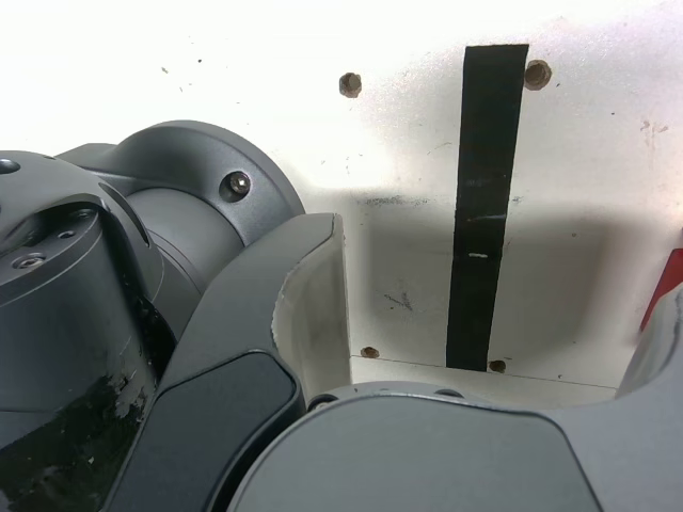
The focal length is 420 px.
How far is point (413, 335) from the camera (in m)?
0.210
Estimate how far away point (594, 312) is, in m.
0.179
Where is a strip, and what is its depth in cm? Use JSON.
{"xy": [494, 68], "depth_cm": 14.1}
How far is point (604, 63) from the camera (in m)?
0.133
